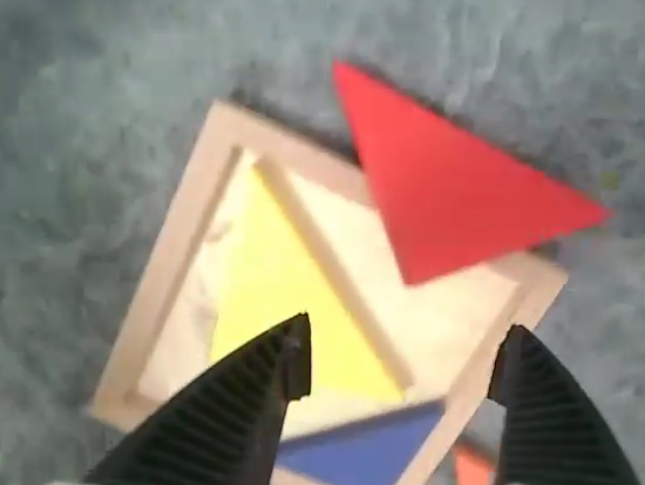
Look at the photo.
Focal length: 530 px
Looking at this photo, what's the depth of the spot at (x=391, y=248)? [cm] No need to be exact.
Depth: 17 centimetres.
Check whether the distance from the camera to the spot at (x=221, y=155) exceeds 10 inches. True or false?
false
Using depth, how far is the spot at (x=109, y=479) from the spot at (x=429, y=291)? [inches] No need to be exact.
Around 5 inches.
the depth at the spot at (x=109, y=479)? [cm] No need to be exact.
Maybe 8 centimetres.
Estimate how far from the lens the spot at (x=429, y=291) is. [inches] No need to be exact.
Estimated at 7 inches.
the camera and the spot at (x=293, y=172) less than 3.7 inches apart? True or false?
false
